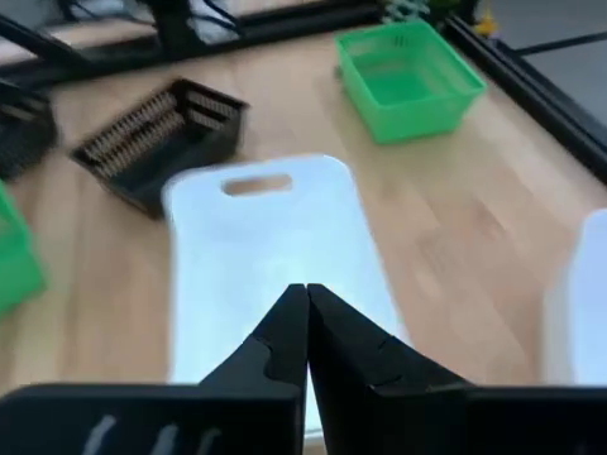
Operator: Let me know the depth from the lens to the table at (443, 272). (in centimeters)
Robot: Maybe 34.6 centimeters.
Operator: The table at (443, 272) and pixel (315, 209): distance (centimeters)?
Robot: About 11.6 centimeters apart.
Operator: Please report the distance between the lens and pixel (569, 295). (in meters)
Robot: Pixel (569, 295) sits about 0.270 meters away.
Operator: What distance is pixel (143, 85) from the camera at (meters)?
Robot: Estimated at 0.525 meters.
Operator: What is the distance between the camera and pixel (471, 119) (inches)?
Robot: I'd say 18.3 inches.
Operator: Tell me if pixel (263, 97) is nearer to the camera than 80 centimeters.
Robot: Yes.
